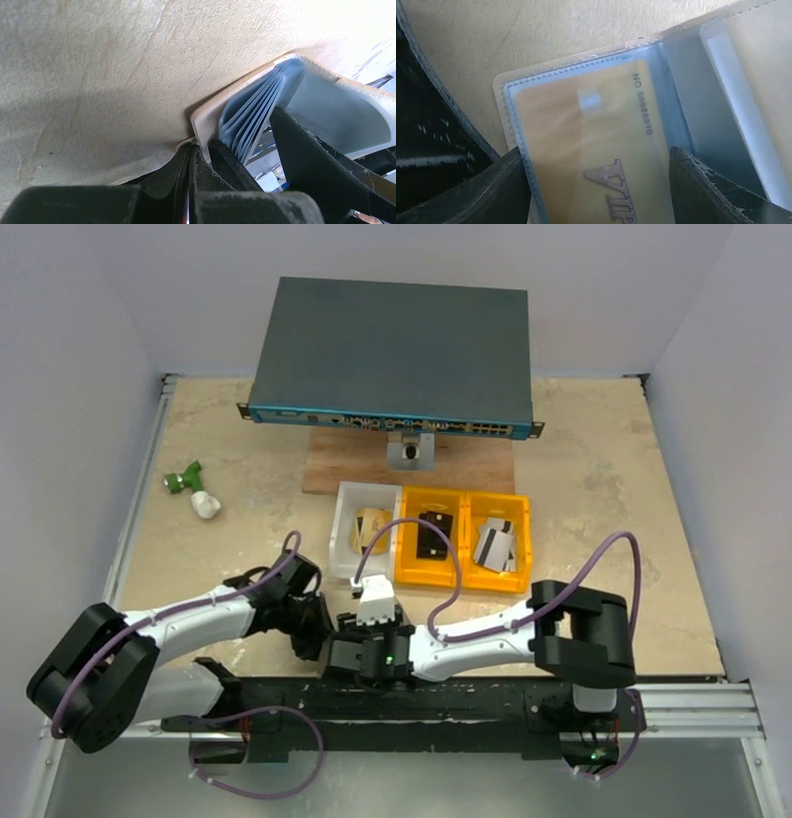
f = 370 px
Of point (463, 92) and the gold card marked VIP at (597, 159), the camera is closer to the gold card marked VIP at (597, 159).
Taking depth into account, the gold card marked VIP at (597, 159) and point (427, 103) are 6.3 cm apart.
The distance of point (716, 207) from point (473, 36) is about 12.5 cm.
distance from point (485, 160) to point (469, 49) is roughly 5.2 cm
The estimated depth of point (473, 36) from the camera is 16.4 cm.
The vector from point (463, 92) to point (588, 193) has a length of 7.3 cm.
